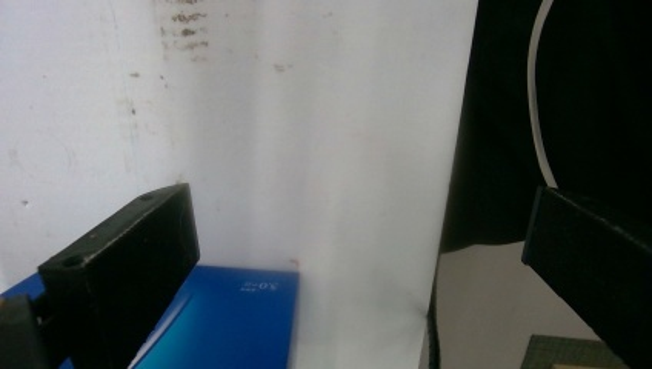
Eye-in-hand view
In this photo, does the blue box near (x=231, y=323) lie less than 50 centimeters from the point the shot was taken from? True or false? True.
What depth does the camera see pixel (x=166, y=46) at in centimetres? Tell me briefly. 28.1 centimeters.
Is it pixel (x=96, y=57) or pixel (x=565, y=343) that's farther from the camera? Tell me briefly. Pixel (x=565, y=343), I'd say.
What's the depth to pixel (x=209, y=145) in centimetres? Tell me briefly. Maybe 30.6 centimeters.
How far into the scene is pixel (x=492, y=289), counting from the camera in centimetres? Tell me briefly. Around 103.2 centimeters.
Could you estimate how far pixel (x=69, y=43) is from the camera in centimetres? Tell me briefly. Pixel (x=69, y=43) sits about 28.0 centimeters away.
Depth to pixel (x=283, y=303), please. Measure in centimetres. Tell me briefly. Its depth is about 29.5 centimeters.
In three-dimensional space, how far apart are the blue box near (x=231, y=323) and pixel (x=69, y=43) in centimetres? Tell me briefly. About 27.1 centimeters.
